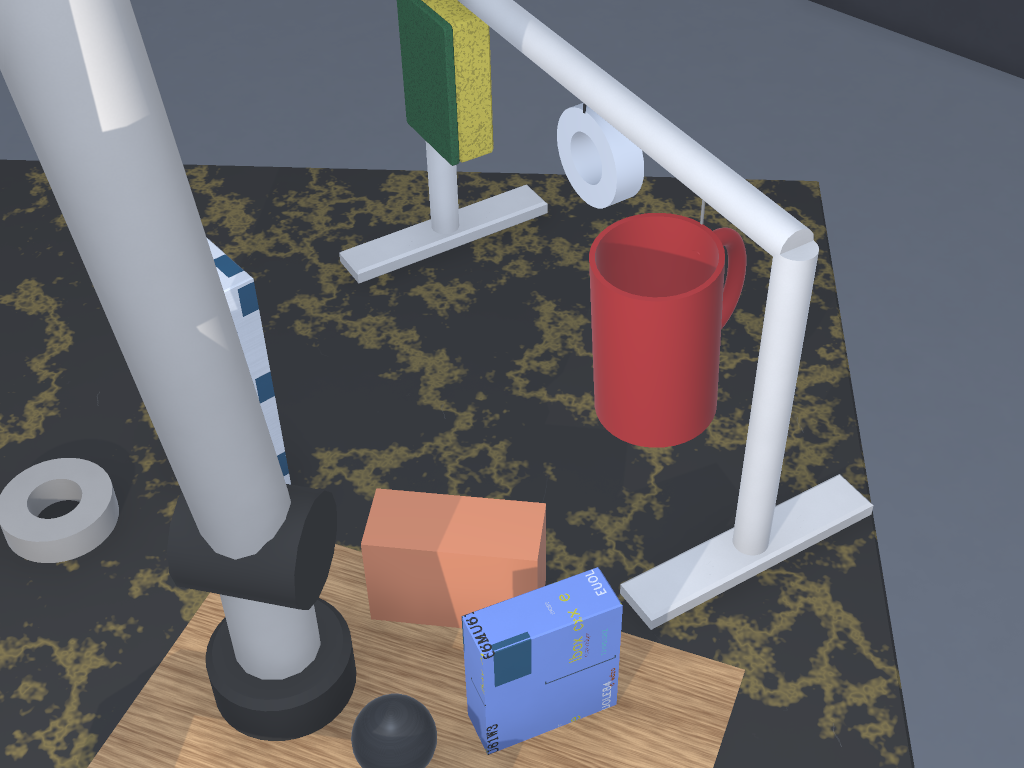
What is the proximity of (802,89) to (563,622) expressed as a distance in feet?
7.699

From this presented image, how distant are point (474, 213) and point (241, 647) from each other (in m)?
0.442

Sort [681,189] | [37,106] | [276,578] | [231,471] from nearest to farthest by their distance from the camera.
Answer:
[37,106] < [231,471] < [276,578] < [681,189]

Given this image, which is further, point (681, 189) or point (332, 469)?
point (681, 189)

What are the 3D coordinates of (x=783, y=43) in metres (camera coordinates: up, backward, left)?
(0.732, -2.957, -0.584)

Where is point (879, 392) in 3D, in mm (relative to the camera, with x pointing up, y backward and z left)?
(-13, -2155, -576)

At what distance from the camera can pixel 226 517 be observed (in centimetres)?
60.1

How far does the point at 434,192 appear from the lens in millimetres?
986

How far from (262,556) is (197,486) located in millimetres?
58

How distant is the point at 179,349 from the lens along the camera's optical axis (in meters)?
0.512

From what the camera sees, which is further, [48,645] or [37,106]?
[48,645]

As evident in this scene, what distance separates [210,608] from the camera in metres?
0.774

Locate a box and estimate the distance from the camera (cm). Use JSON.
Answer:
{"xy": [542, 659], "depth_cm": 66.7}

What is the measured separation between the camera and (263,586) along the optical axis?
63.1 cm

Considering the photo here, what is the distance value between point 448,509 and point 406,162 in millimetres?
1975

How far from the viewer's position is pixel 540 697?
2.256 ft

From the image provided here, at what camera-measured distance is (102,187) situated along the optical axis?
447 millimetres

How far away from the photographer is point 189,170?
1.096 m
